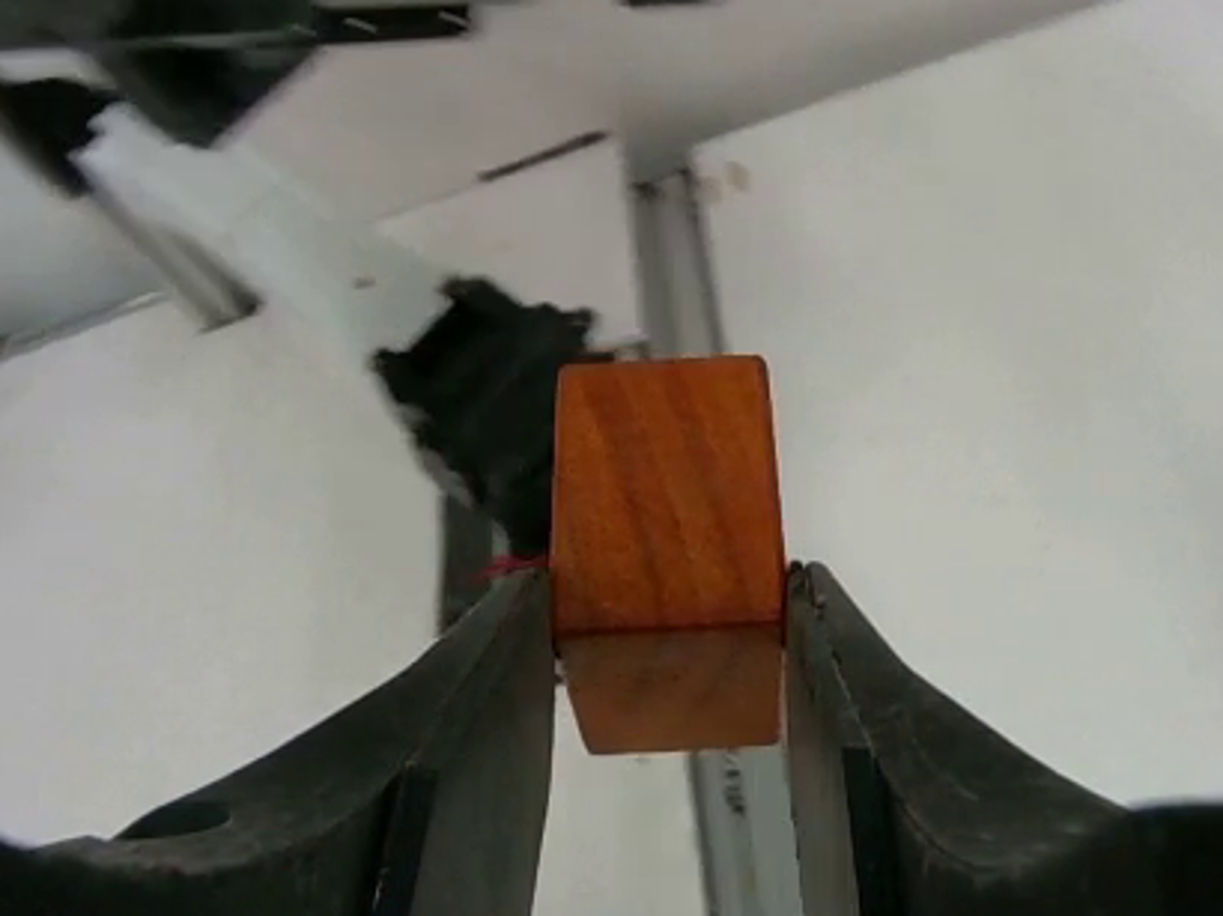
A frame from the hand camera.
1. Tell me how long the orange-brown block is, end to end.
It's 0.055 m long.
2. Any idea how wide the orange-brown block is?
Roughly 0.029 m.
